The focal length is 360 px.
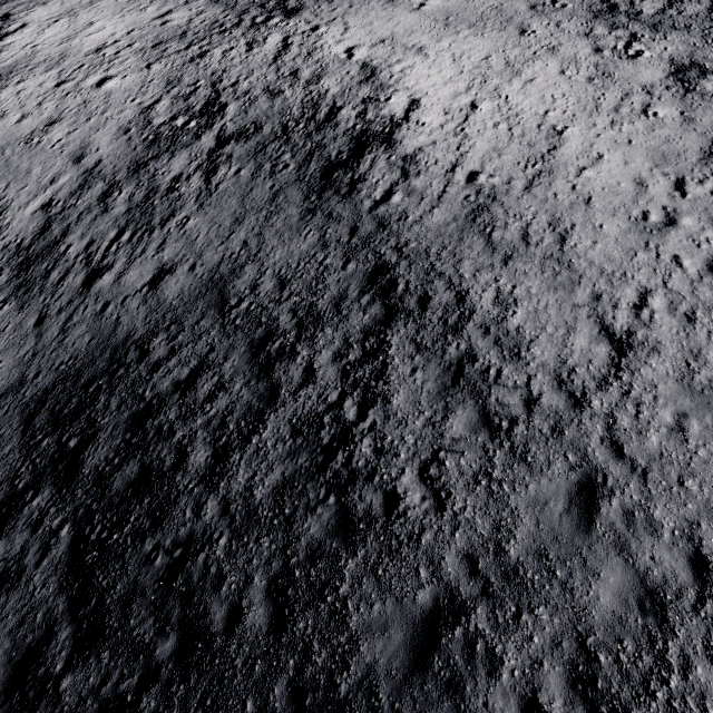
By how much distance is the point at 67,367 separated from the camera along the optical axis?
12141 millimetres

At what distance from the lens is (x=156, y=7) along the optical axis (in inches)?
1157

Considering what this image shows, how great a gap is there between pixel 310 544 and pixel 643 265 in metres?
12.0

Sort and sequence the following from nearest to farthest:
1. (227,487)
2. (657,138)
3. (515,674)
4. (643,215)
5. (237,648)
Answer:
(515,674)
(237,648)
(227,487)
(643,215)
(657,138)

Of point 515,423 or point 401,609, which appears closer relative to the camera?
point 401,609

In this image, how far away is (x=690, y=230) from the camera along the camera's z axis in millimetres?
11172

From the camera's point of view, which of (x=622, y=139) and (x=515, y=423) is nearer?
(x=515, y=423)

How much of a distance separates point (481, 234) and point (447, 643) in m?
11.1

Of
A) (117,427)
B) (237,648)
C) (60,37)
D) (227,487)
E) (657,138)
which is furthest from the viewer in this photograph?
(60,37)

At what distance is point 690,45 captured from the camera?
18031mm

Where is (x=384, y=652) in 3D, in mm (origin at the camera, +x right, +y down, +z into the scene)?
(546, 5681, 6848)

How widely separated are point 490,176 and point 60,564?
59.2ft

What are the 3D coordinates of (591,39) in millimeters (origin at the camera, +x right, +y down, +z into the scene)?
(12683, -17142, 19281)

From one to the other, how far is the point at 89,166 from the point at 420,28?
2091 cm

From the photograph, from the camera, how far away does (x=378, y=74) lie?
62.7ft

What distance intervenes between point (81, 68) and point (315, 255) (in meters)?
24.9

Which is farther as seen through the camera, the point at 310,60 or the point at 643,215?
the point at 310,60

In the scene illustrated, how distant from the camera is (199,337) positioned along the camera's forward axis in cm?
1161

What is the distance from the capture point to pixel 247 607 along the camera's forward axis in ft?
25.3

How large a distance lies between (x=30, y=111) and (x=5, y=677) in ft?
90.4

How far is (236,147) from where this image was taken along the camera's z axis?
54.9ft

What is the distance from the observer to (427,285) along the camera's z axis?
11.1m

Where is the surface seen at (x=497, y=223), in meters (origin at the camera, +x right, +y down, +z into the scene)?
(4.79, -4.53, 12.12)
